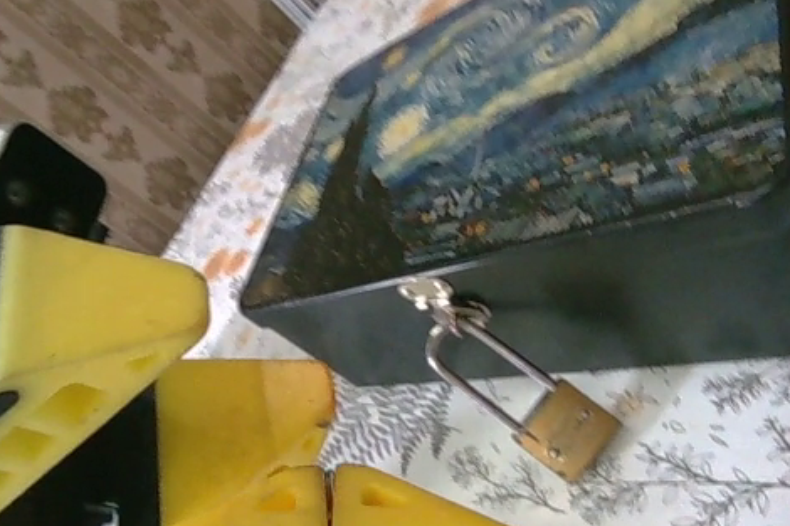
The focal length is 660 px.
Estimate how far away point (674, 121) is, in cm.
19.1
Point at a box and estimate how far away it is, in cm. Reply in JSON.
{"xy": [607, 147], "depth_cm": 20.6}
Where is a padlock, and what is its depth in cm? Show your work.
Location: (567, 429)
Edge pixels: (399, 288), (597, 457)
Span in the image = √((597 - 399)² + (457 - 288)²) = 260 px
True span ≈ 9.3 cm
Depth = focal length × true span / span in the image = 660 × 9.3 / 260 = 23.6 cm
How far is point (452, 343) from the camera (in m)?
0.28
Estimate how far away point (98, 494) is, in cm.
18.2
